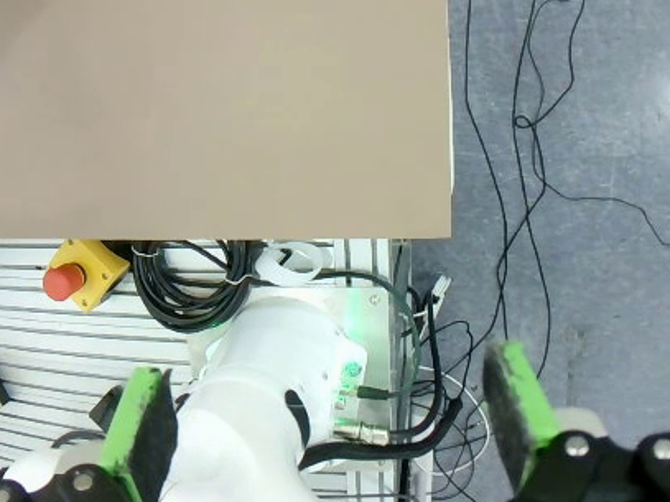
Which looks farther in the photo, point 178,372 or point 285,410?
point 178,372

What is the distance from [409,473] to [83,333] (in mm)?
459

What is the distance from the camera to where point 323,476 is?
27.87 inches

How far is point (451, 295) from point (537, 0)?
2.348 feet

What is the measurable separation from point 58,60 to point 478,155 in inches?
39.51

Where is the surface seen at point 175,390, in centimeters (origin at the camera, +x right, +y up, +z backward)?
(-20.3, -18.0, -72.6)

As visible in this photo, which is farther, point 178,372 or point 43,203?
point 178,372

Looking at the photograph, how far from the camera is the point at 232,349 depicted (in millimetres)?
572

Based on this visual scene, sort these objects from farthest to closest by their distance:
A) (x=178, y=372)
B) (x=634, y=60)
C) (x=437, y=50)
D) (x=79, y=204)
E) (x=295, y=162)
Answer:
(x=634, y=60) → (x=178, y=372) → (x=79, y=204) → (x=295, y=162) → (x=437, y=50)

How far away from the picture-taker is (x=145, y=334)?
0.714 meters

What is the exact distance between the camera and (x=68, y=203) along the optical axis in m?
0.529

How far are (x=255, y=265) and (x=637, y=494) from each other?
550 millimetres

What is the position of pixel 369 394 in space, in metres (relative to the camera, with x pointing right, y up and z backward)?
(0.037, -0.156, -0.633)

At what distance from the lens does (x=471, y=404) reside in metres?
1.419

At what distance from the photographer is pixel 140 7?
18.33 inches

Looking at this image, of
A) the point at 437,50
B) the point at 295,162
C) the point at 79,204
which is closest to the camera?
the point at 437,50

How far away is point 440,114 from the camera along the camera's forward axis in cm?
45.6

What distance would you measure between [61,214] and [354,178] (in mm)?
287

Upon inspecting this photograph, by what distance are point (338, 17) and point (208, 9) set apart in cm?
11.1

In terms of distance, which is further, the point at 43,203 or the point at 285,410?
the point at 43,203

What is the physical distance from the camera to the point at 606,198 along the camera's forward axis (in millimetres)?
1283

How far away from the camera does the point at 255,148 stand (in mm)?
486

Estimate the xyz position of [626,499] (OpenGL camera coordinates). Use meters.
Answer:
(0.054, -0.047, -0.095)
